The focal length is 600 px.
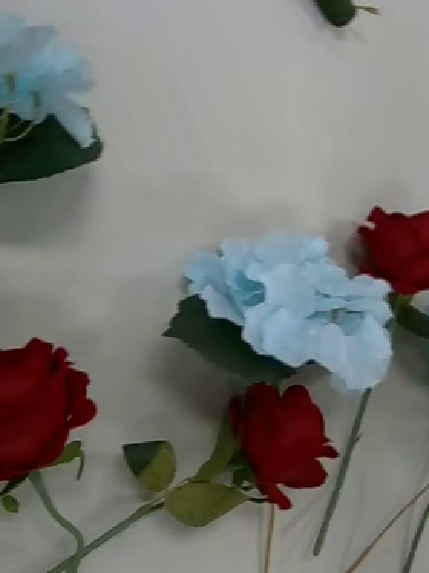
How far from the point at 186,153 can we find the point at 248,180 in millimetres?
58

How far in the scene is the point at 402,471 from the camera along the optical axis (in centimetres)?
56.5

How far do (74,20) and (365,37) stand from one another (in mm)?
283

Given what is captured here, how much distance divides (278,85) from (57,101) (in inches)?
8.93

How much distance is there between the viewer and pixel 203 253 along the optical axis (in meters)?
0.45

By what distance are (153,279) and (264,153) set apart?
0.14 metres

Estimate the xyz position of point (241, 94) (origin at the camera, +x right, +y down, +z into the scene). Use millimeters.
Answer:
(20, -147, 486)

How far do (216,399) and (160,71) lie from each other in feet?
0.79

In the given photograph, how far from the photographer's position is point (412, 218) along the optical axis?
50.1 centimetres

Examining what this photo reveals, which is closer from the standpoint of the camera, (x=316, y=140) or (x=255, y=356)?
(x=255, y=356)

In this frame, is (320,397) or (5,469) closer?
(5,469)

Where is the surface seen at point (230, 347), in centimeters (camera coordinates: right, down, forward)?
(1.0, 3.8, 37.4)

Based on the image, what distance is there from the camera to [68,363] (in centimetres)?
32.5

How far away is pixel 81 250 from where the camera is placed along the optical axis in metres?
0.40

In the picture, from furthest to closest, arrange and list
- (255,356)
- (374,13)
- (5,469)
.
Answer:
(374,13) > (255,356) > (5,469)

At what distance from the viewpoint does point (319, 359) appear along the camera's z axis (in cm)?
38.2

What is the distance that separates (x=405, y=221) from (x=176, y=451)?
0.26 metres

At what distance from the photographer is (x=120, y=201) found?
41.8 centimetres

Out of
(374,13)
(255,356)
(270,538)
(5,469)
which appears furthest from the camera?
(374,13)

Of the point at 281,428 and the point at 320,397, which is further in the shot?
the point at 320,397

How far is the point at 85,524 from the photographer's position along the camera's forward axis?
1.252 ft

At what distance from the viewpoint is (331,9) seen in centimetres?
53.6

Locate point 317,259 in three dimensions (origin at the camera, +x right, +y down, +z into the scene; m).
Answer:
(0.073, -0.018, 0.435)
